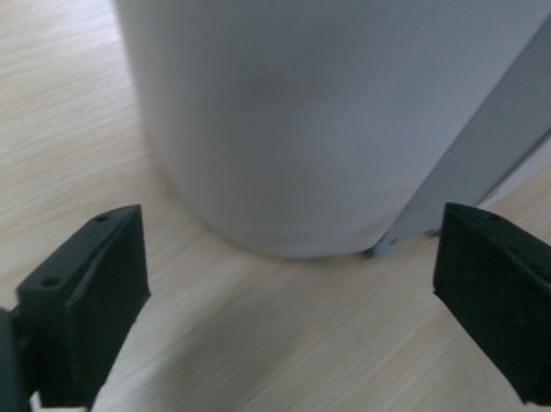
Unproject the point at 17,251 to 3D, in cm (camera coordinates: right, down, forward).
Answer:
(-9.7, 1.7, 14.4)

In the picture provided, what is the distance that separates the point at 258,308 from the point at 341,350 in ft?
0.105

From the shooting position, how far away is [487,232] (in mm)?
82

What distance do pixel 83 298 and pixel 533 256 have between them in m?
0.078

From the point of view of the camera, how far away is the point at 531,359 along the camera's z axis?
0.070 metres

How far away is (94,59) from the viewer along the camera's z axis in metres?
0.206

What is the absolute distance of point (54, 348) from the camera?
0.201 ft

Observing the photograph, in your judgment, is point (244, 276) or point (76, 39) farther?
point (76, 39)

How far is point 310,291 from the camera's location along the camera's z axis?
150 millimetres

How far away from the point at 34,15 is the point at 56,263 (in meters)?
0.218

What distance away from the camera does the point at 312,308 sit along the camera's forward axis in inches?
5.78

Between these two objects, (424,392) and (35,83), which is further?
(35,83)

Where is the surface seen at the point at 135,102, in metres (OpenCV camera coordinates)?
(-0.069, -0.051, 0.193)

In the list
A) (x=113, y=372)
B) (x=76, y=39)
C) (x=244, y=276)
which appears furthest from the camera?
(x=76, y=39)

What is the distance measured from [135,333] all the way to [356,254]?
0.088 metres

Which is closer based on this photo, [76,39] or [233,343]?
[233,343]

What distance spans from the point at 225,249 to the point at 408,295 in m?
0.071

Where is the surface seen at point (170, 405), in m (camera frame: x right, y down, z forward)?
(-0.033, 0.063, 0.124)

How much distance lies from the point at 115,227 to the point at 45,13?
208 millimetres

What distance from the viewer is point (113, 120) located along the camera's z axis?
18.4 cm

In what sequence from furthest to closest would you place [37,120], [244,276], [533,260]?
[37,120]
[244,276]
[533,260]

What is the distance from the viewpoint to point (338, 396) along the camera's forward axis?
13.1 cm

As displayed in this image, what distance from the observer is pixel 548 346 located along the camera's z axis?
66mm
